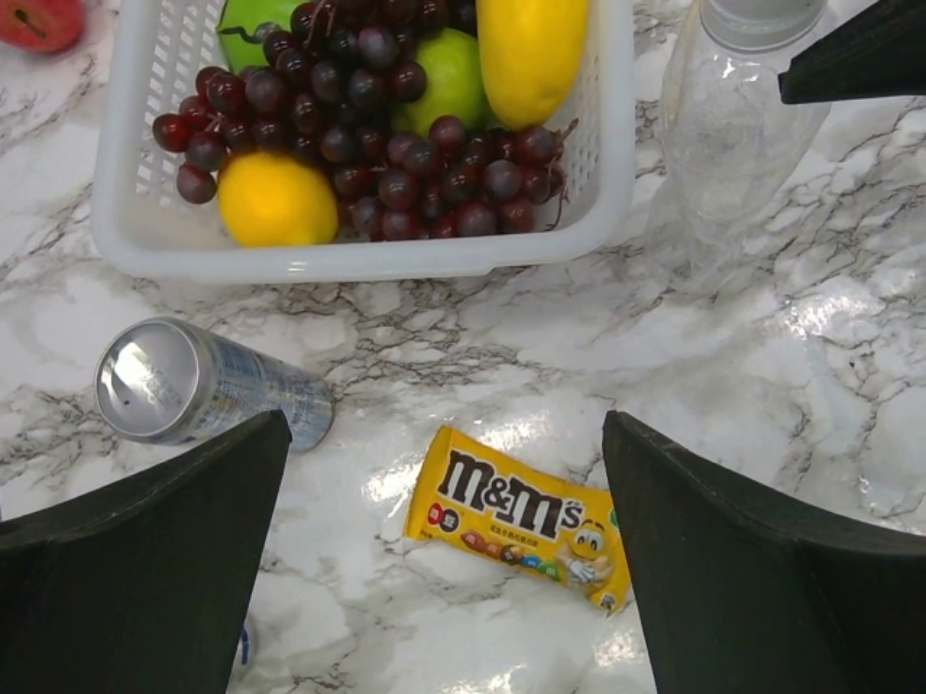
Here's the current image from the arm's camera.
<question>Which way should the gripper drift, right or left, to steer clear of the cap at (741, 25)?
(A) left
(B) right</question>
<answer>(A)</answer>
<question>If you numbered the bottle at (734, 143) and the yellow candy packet at (507, 512) from left to right, which would get number 1: the bottle at (734, 143) or the yellow candy packet at (507, 512)?
(A) the yellow candy packet
(B) the bottle</question>
<answer>(A)</answer>
<question>Does the bottle at (734, 143) sit sideways between the yellow candy packet at (507, 512) and the image's right edge?
(A) no
(B) yes</question>
<answer>(B)</answer>
<question>If I poke the cap at (741, 25) on its right side, will it slide toward the centre of the photo?
(A) no
(B) yes</question>
<answer>(B)</answer>
